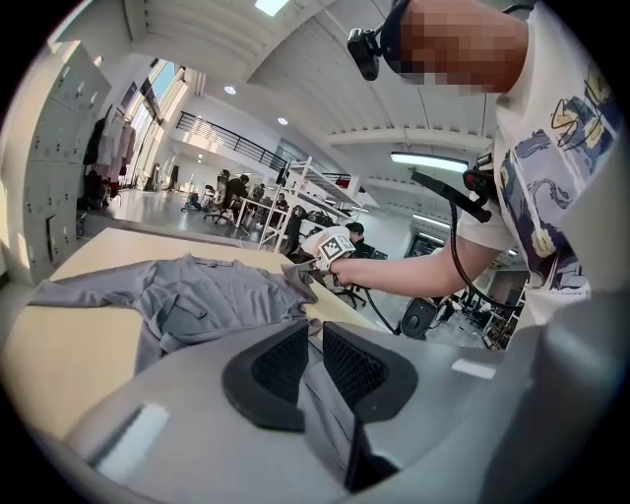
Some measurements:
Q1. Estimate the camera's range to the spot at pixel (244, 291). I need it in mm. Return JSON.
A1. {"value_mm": 442}

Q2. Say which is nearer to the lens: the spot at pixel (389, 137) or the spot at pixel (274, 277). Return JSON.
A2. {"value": "spot at pixel (274, 277)"}

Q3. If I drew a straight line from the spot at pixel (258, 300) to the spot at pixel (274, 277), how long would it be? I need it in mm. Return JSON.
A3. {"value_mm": 195}

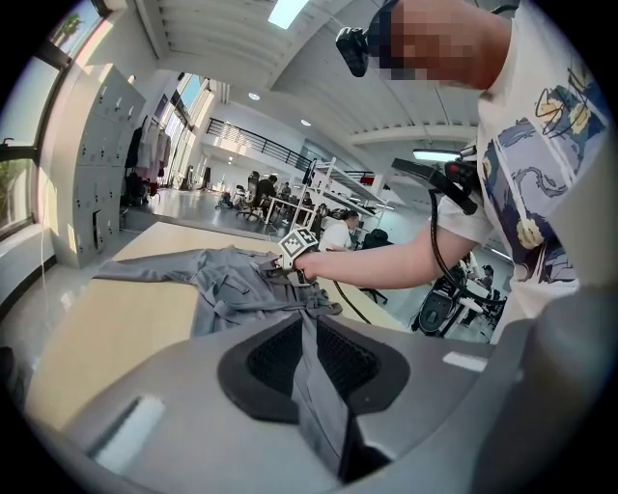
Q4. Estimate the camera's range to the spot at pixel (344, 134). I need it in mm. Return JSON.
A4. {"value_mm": 2551}

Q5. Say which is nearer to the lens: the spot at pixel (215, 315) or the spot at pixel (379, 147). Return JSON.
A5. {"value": "spot at pixel (215, 315)"}

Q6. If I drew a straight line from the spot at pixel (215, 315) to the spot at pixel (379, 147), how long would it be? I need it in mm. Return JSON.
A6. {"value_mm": 3698}

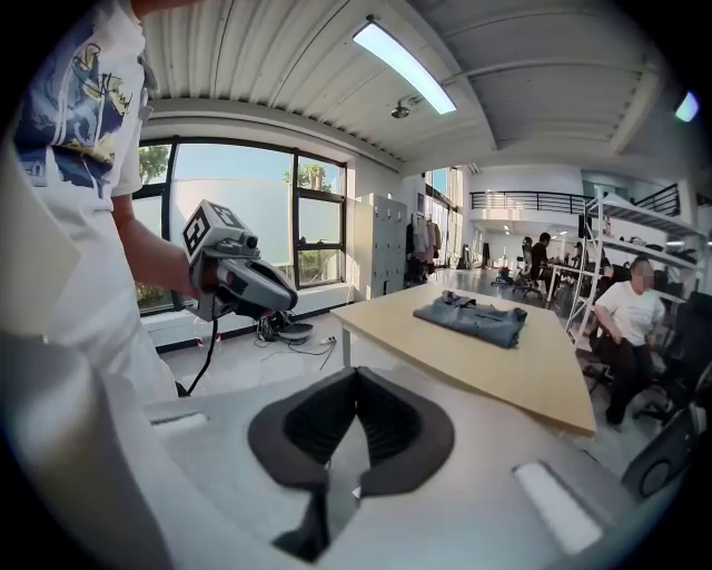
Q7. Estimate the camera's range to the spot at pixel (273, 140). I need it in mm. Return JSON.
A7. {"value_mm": 1757}

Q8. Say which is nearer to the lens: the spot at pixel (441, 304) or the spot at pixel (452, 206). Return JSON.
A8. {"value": "spot at pixel (441, 304)"}

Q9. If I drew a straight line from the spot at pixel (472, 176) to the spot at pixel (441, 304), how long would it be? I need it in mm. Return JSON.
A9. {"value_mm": 8226}

